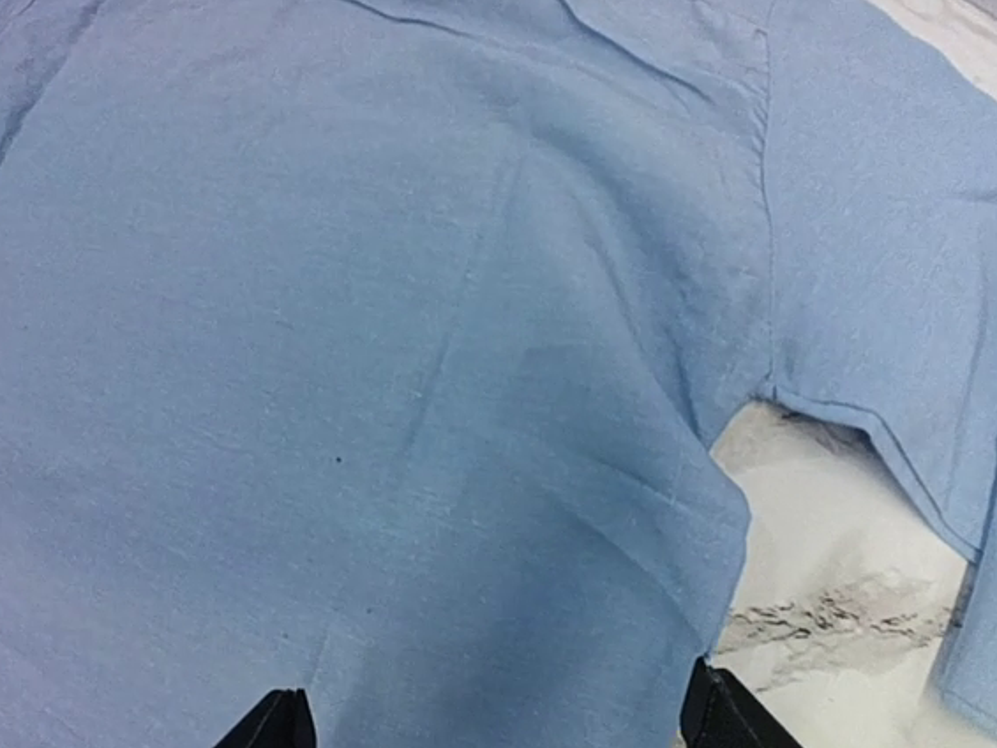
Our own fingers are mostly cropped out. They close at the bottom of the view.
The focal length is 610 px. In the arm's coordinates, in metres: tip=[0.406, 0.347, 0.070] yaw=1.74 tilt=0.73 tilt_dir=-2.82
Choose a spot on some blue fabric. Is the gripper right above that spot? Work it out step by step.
Blue fabric: at (357, 318)
Going straight down, the gripper lands at: (512, 671)
Offset right in the picture ≈ -0.044 m
Offset up in the picture ≈ 0.101 m
Picture right, in the arm's axes = (cos(yaw), sin(yaw)) = (cos(1.74), sin(1.74)) = (-0.168, 0.986)
Picture up, in the arm's axes = (-sin(yaw), cos(yaw)) = (-0.986, -0.168)
Move = offset right · picture right + offset up · picture up = -0.044 · (-0.168, 0.986) + 0.101 · (-0.986, -0.168) = (-0.092, -0.060) m
New position = tip + move = (0.406, 0.347) + (-0.092, -0.060) = (0.314, 0.287) m
Distance to move = √((-0.092)² + (-0.060)²) = 0.110 m
Lined up (within 0.02 m)? 0.110 ≥ 0.02, so no
